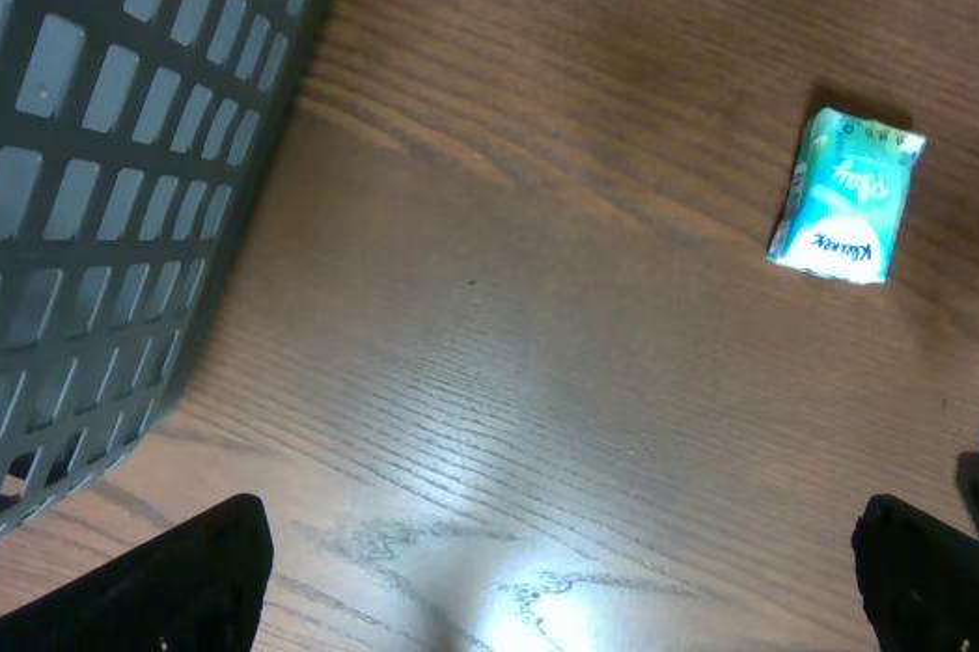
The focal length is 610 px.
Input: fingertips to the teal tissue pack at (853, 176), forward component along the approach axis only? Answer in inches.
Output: 8.3 inches.
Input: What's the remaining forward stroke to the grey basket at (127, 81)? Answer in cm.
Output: 12.4 centimeters.
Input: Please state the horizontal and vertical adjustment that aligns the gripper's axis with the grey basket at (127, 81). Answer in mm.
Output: Left 130 millimeters and up 57 millimeters.
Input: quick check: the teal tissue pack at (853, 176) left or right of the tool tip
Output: Right.
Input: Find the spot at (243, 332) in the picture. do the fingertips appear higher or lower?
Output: Lower.
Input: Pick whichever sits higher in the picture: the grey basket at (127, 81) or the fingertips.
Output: The grey basket at (127, 81).
